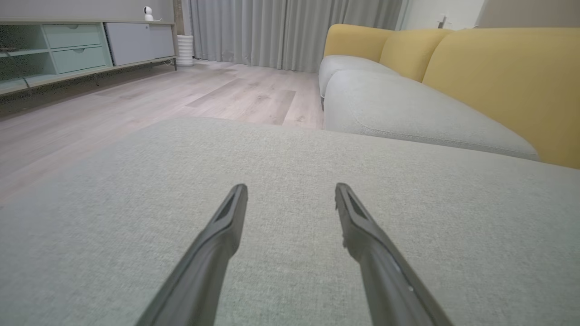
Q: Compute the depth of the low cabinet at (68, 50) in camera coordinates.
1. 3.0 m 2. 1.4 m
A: 2.
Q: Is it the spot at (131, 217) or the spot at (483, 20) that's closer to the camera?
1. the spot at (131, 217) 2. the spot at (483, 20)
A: 1.
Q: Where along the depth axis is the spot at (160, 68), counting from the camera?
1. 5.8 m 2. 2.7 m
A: 2.
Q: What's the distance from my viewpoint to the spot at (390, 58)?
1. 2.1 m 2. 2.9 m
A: 1.
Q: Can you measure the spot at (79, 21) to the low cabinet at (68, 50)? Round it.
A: 0.2 m
